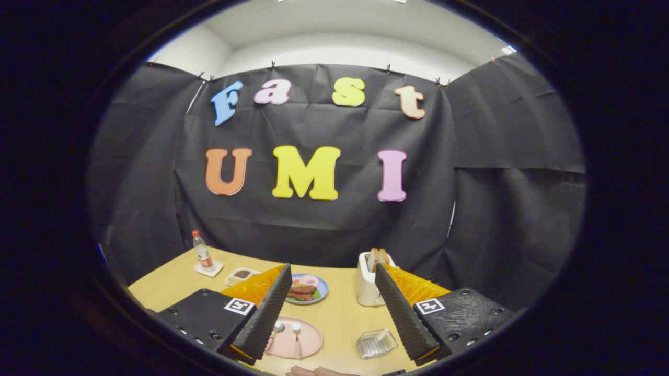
the coaster near (209, 271) depth value = 18.5 inches
the small dish near (241, 273) to the white toaster near (370, 284) depth separation = 4.3 inches
more distant of pixel (437, 143) / pixel (479, 172) = pixel (437, 143)
